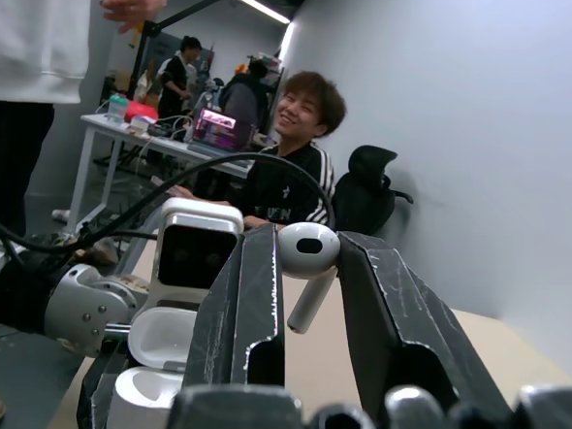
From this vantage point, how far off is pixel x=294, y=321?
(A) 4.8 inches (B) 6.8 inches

A

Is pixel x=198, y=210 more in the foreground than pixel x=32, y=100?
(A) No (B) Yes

B

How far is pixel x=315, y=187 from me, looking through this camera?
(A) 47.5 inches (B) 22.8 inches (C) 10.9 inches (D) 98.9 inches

C

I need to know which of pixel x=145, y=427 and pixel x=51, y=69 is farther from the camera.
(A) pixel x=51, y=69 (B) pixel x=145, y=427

A

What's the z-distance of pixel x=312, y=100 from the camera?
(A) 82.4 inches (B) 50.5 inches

B

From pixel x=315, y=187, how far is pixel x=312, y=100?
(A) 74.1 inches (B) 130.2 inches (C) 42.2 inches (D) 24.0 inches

C

